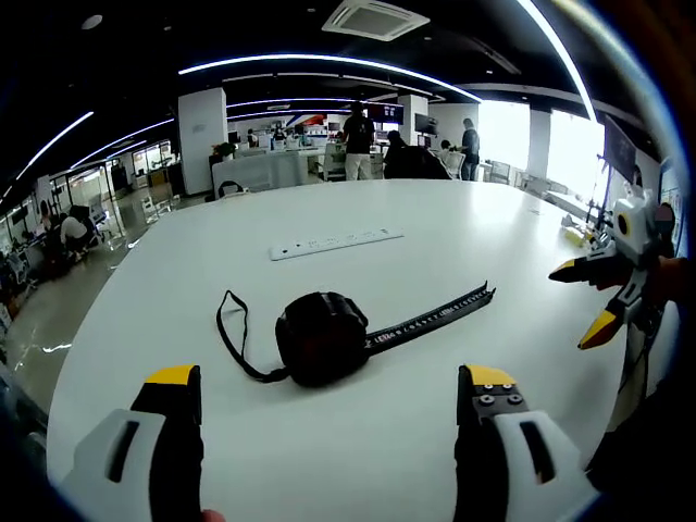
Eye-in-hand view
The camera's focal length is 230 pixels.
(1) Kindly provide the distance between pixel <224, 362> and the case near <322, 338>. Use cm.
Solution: 13.6 cm
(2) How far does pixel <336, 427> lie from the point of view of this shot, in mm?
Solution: 169 mm
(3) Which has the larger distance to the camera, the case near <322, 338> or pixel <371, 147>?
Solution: Pixel <371, 147>
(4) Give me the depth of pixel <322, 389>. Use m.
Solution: 0.205 m
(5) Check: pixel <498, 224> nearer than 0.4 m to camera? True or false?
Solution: False
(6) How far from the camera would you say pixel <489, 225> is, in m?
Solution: 0.597 m
